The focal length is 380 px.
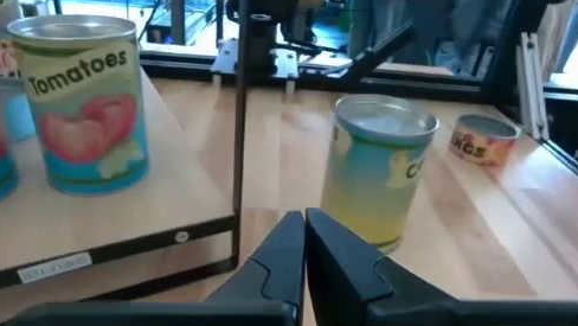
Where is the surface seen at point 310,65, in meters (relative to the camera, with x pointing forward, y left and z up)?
(0.590, -0.032, 0.149)

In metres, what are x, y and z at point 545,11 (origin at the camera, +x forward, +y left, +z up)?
(0.517, -0.335, 0.199)

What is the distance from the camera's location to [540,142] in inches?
19.24

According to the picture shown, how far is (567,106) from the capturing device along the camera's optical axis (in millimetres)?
577

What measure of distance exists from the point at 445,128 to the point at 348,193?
0.920 ft

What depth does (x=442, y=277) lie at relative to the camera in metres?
0.27

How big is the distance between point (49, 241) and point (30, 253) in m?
0.01

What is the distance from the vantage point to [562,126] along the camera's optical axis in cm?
59.0

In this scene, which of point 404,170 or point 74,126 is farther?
point 404,170

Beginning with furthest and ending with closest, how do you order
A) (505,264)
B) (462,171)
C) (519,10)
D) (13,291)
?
(519,10) > (462,171) > (505,264) > (13,291)

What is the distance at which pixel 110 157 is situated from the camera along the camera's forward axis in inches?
8.97

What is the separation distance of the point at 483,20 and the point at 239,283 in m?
0.26

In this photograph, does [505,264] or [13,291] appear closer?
[13,291]

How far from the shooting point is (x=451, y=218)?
0.33m

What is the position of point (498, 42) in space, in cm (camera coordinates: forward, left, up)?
(54.5, -28.9, 16.8)

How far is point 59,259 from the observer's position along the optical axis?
19.2cm

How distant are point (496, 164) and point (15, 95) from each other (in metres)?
0.45

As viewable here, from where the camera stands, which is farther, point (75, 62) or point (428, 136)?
point (428, 136)

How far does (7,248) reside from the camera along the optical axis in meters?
0.19

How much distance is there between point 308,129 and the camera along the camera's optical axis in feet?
1.49

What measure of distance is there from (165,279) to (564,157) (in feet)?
1.50

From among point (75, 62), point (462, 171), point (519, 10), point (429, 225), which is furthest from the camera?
point (519, 10)

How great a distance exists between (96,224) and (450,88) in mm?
522
